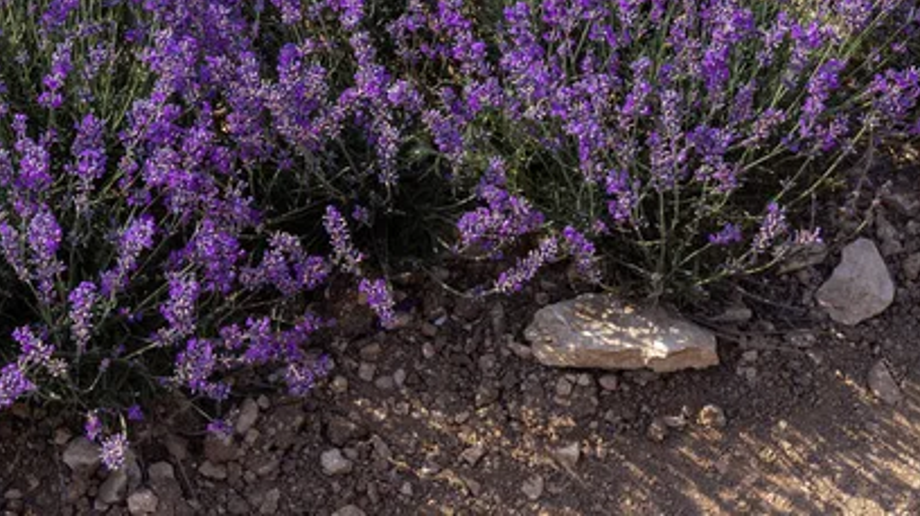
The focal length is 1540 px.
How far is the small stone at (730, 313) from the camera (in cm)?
335.4
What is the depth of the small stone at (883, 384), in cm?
325.8
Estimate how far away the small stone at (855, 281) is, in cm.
340.4
